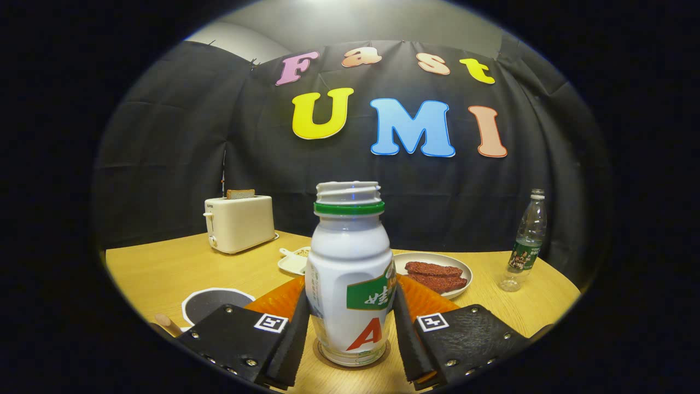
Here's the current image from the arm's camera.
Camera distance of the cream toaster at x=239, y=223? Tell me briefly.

The cream toaster at x=239, y=223 sits about 16.6 inches away.

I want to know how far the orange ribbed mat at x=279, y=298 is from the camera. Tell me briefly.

Roughly 3.6 inches from the viewpoint.

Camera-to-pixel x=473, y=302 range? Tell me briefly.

Somewhere near 7.6 inches.

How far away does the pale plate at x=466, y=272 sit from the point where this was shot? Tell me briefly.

9.7 inches.

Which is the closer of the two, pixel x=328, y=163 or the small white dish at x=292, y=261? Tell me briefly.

Going with the small white dish at x=292, y=261.

